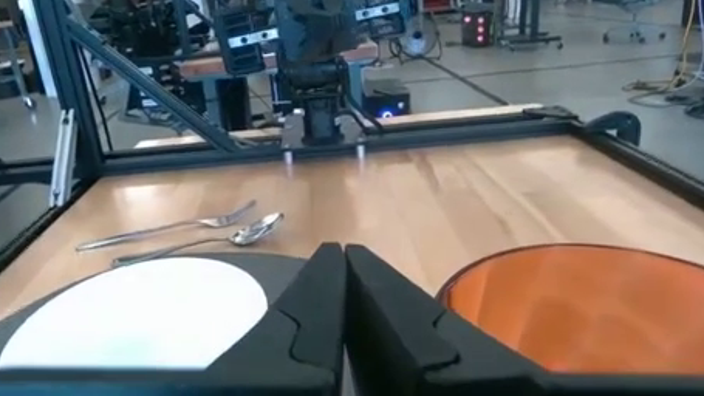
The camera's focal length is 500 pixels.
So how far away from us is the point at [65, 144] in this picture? approx. 27.0 inches
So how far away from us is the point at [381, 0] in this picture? approx. 20.4 inches
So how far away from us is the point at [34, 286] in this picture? approx. 18.7 inches
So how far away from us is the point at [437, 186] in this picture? approx. 25.1 inches
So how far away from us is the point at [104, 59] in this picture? approx. 27.9 inches
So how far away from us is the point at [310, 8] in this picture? approx. 18.7 inches
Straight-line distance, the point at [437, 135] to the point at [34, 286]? approx. 22.2 inches
